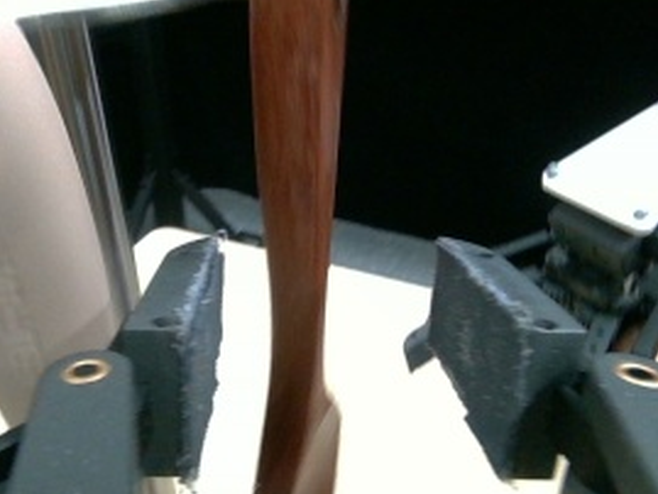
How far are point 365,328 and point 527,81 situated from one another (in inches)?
36.71

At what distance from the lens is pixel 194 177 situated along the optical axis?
1.899 metres

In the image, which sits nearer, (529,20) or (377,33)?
(529,20)

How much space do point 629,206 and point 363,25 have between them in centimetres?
120.2

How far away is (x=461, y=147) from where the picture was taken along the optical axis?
4.660 feet

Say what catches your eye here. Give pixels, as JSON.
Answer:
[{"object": "wooden handle", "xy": [294, 199]}]

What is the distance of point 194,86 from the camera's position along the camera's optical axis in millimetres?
1660

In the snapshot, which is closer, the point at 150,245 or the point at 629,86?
the point at 150,245

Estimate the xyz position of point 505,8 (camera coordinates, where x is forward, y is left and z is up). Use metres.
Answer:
(1.213, -0.387, 0.530)

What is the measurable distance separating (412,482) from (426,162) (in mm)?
1136

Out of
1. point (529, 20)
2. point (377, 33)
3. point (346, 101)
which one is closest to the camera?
point (529, 20)

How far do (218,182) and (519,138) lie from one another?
0.999m

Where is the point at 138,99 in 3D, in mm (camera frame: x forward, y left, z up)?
(1555, 577, 447)

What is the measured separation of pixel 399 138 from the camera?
1475 millimetres

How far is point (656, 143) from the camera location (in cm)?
28.4

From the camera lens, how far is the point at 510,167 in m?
1.395

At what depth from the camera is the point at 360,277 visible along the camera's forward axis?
26.34 inches

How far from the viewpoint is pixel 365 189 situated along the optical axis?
160.2 cm
